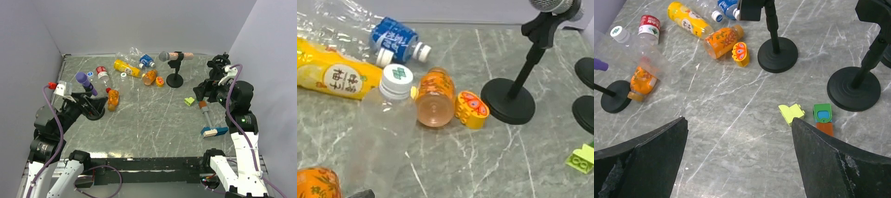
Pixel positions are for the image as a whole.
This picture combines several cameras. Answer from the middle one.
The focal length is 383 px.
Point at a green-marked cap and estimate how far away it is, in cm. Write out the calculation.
Pixel: (395, 79)
Endpoints: (391, 99), (400, 65)
Span in pixels = √((400 − 391)² + (99 − 65)²) = 35 px
Physical span ≈ 3.5 cm
Depth = focal length × physical span ÷ span in pixels = 383 × 3.5 ÷ 35 = 38.3 cm
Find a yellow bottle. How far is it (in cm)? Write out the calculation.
Pixel: (314, 66)
Endpoints: (315, 90), (326, 49)
Span in pixels = √((326 − 315)² + (90 − 49)²) = 42 px
Physical span ≈ 6.3 cm
Depth = focal length × physical span ÷ span in pixels = 383 × 6.3 ÷ 42 = 57.5 cm
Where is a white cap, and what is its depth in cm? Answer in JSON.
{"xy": [422, 50], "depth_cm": 67.1}
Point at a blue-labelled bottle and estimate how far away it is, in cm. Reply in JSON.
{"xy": [372, 27], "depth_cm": 65.7}
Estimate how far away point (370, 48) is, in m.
0.625
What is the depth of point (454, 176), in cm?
58.8
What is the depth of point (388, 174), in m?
0.481
